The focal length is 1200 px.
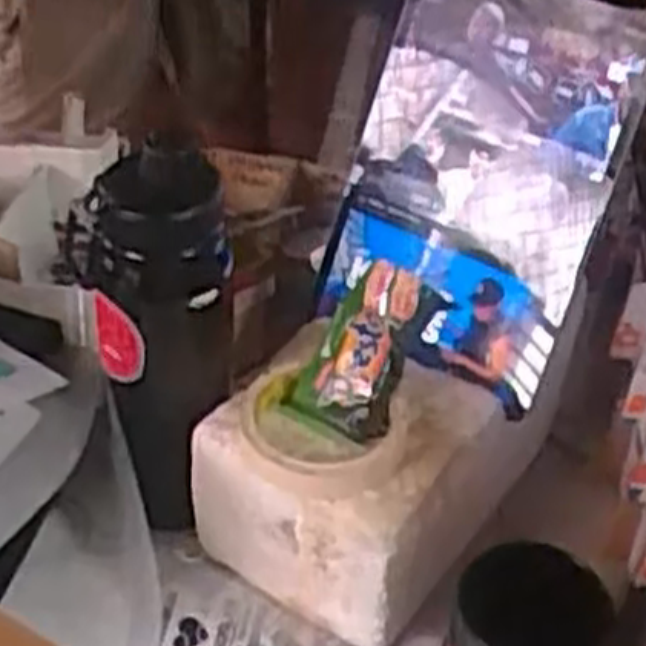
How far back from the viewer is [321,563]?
0.70 metres

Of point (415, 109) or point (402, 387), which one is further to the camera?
point (415, 109)

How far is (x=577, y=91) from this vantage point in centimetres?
70.1

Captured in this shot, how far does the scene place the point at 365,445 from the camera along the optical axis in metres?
0.69

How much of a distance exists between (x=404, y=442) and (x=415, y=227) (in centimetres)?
14.9

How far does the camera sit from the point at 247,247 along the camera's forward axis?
2.945ft

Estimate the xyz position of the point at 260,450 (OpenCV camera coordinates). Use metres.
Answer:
(-0.035, 0.071, 0.678)

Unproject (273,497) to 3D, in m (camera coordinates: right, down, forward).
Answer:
(-0.028, 0.101, 0.698)

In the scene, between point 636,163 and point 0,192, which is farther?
point 0,192

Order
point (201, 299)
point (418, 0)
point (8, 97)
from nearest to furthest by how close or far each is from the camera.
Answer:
1. point (201, 299)
2. point (418, 0)
3. point (8, 97)

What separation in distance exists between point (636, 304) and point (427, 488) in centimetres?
19.6

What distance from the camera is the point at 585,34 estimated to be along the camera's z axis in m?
0.73

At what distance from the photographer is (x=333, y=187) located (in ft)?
3.36

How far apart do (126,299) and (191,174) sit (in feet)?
0.28

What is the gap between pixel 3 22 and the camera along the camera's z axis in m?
1.63

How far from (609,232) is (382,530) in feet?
1.14

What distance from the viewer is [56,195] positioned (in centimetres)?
94.3

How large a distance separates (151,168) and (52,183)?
329mm

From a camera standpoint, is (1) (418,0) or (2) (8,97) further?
(2) (8,97)

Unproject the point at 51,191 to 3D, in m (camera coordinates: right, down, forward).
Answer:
(-0.213, -0.104, 0.938)

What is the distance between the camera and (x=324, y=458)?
684 millimetres

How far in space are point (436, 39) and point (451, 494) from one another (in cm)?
29.6

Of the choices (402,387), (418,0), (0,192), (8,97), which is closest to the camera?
(402,387)
